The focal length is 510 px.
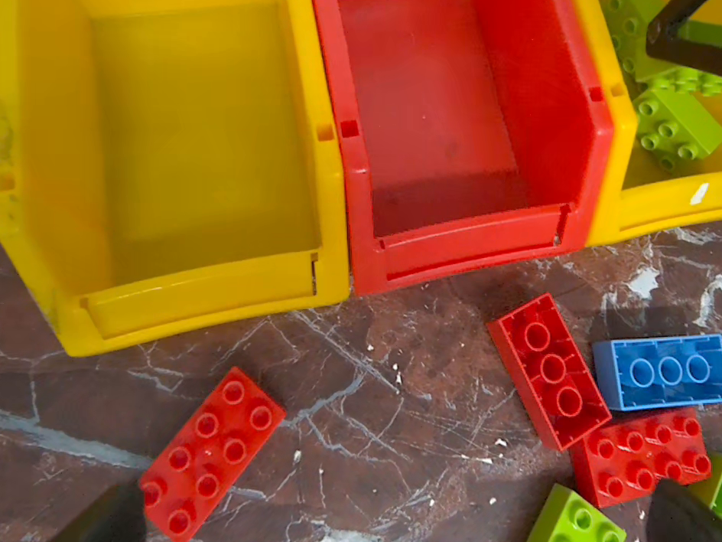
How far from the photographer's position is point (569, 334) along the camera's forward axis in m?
0.26

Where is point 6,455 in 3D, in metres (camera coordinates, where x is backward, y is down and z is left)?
(-0.246, 0.074, 0.155)

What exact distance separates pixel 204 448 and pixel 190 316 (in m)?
0.05

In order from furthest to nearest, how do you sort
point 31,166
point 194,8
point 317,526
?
point 194,8 → point 317,526 → point 31,166

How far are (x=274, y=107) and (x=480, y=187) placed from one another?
123mm

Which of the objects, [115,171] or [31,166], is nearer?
[31,166]

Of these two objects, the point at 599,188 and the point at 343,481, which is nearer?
the point at 599,188

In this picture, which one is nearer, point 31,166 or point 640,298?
point 31,166

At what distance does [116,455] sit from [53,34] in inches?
7.00

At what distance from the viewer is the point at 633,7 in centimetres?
28.1

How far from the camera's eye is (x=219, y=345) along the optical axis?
0.26 meters

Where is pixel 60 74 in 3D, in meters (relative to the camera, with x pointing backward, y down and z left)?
(-0.230, -0.082, 0.132)

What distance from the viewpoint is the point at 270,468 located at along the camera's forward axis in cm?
25.6

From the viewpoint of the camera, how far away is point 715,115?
11.23 inches

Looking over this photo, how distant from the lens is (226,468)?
0.777 feet

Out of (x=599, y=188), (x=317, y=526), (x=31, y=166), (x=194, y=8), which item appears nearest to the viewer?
(x=31, y=166)

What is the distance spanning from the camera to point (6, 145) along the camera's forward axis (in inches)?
7.45

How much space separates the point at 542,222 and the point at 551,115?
5.1 centimetres

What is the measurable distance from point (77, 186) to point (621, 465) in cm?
28.2

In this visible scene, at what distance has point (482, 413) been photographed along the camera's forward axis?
0.27 m

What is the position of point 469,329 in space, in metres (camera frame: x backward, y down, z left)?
(-0.275, 0.028, -0.059)

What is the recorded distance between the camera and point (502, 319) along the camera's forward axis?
0.833ft

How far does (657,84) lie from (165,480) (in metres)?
0.32
